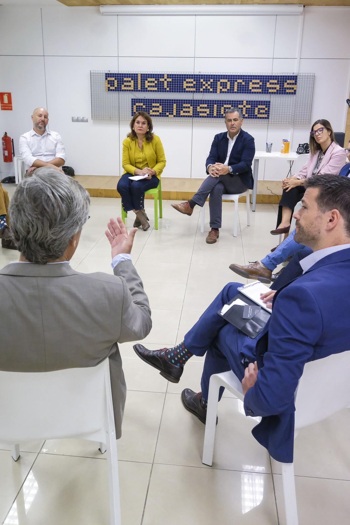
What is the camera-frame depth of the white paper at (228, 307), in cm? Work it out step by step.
Edge pixels: (219, 314), (245, 302)
True size across the view ≈ 12.0 cm
Size in pixels = sqrt((245 - 219)^2 + (314 - 302)^2) = 29 px
Focal length ≈ 440 px
Depth = focal length * true size / size in pixels = 440 * 12.0 / 29 = 182.1 cm
